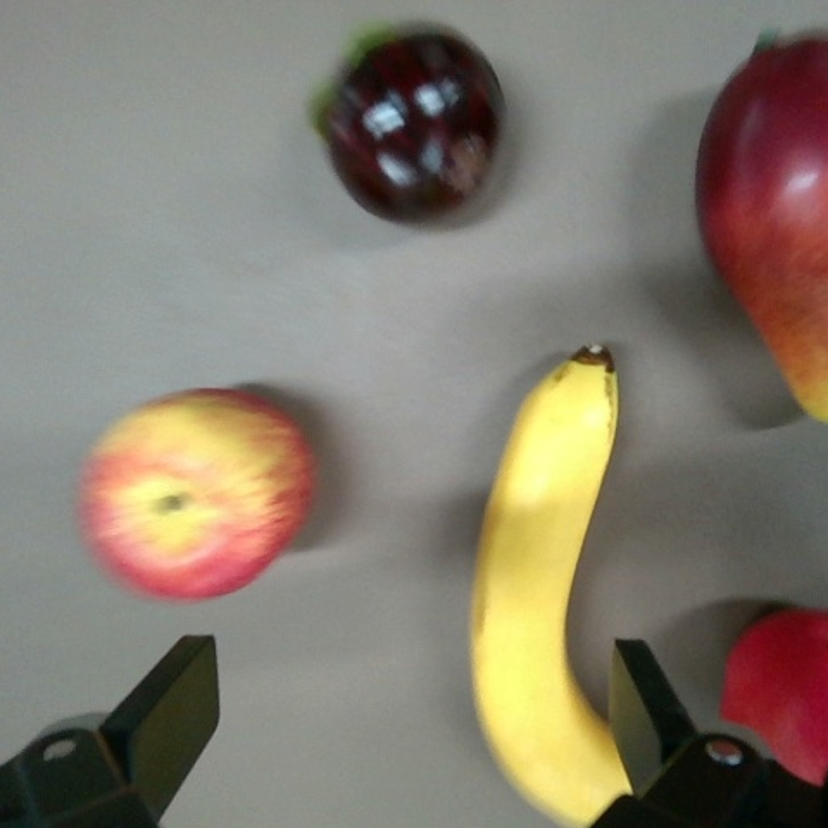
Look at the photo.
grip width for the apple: 7.5 cm
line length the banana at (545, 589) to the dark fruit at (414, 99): 16.6 cm
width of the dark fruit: 5.9 cm
